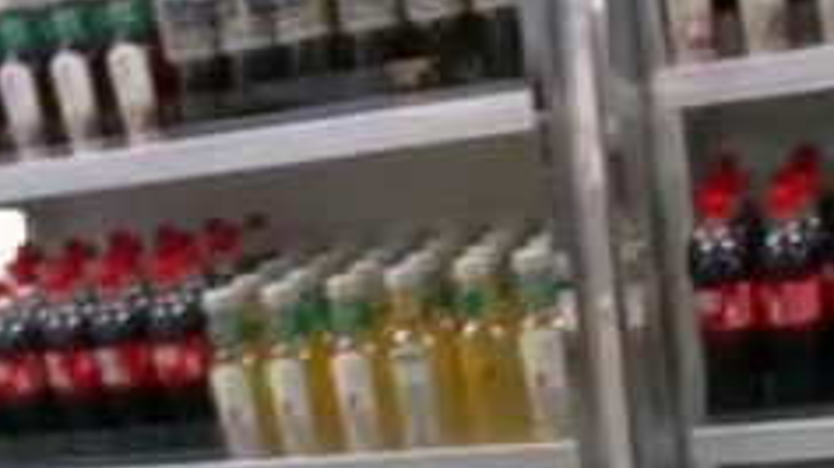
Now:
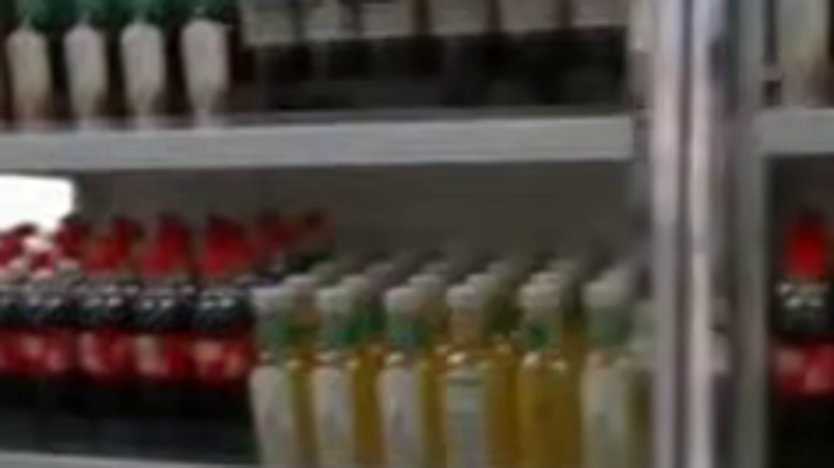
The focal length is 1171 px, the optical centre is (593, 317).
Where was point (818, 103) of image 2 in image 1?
[710, 57]
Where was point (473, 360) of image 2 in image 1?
[416, 336]
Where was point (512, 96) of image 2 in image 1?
[423, 82]
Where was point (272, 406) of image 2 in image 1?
[234, 401]
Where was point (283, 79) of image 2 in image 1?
[207, 90]
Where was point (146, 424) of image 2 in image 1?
[117, 432]
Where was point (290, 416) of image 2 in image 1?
[251, 409]
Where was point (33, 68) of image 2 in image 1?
out of view
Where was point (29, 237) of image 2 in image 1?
out of view
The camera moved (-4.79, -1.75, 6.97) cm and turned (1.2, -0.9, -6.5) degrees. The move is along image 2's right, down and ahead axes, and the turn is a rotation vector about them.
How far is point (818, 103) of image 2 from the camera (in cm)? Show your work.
In image 1: (710, 57)
Lens distortion: small
Corrected for the turn = (710, 57) rotated by (-1.2, 0.9, 6.5) degrees = (755, 98)
Disparity in x = 755 − 818 = -63 px
Pixels from centre = 755 − 593 = 162 px
Depth = (focal length × move right − pixels from centre × move ahead) ÷ disparity = (1171 × (-4.79) − 162 × 6.97) ÷ (-63) = (-5609.09 − 1129.14) ÷ (-63) = -6738.23 ÷ (-63) = 107.0 cm
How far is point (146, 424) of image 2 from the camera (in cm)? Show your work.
In image 1: (117, 432)
Lens distortion: small
Corrected for the turn = (117, 432) rotated by (-1.2, 0.9, 6.5) degrees = (126, 403)
Disparity in y = 403 − 424 = -21 px
Pixels from centre = 403 − 317 = 86 px
Depth = (focal length × move down − pixels from centre × move ahead) ÷ disparity = (1171 × (-1.75) − 86 × 6.97) ÷ (-21) = (-2049.25 − 599.42) ÷ (-21) = -2648.67 ÷ (-21) = 126.1 cm
